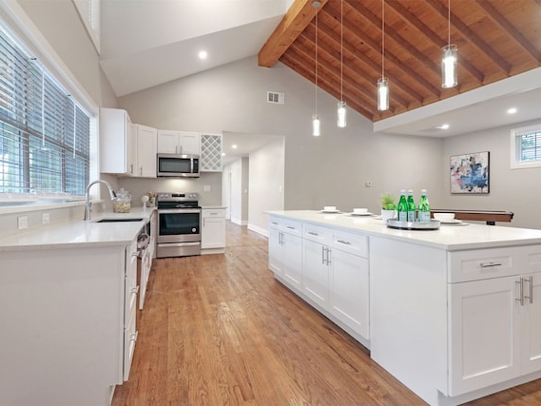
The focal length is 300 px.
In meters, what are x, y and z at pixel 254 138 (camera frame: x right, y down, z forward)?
(-0.35, -1.41, 6.58)

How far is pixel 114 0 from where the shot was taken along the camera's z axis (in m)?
3.72

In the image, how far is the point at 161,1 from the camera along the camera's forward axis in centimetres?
389

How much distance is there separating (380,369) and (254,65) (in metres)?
5.80

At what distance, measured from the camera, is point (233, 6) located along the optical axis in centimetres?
440

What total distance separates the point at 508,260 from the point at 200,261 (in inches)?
165

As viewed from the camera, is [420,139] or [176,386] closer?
[176,386]

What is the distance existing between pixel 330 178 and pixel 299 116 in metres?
1.52

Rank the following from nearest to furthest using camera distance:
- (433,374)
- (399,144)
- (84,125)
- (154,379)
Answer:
(433,374), (154,379), (84,125), (399,144)

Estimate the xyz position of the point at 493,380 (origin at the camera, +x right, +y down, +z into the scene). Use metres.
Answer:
(1.17, 0.93, 1.55)

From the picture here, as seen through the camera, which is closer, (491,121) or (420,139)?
(491,121)

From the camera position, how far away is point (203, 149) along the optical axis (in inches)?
222

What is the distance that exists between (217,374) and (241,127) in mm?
4890

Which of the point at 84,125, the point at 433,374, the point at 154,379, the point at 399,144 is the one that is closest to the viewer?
the point at 433,374

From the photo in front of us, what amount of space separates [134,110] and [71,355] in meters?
4.74

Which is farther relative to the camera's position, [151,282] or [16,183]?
[151,282]

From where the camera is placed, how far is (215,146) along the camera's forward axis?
18.7 feet

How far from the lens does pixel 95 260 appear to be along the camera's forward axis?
154 cm

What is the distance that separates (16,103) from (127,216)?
65.2 inches

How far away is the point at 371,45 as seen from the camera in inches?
191

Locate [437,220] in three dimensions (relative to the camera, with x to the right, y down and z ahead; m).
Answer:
(1.21, 0.12, 2.15)

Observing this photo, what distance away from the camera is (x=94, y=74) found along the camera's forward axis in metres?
3.60

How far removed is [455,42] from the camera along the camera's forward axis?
4.21 metres
